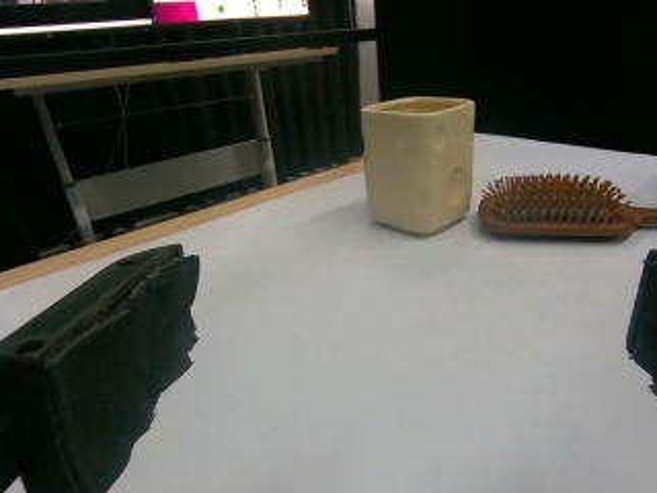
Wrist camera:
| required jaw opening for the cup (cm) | 10.0 |
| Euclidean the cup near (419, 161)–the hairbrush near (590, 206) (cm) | 14.5 |
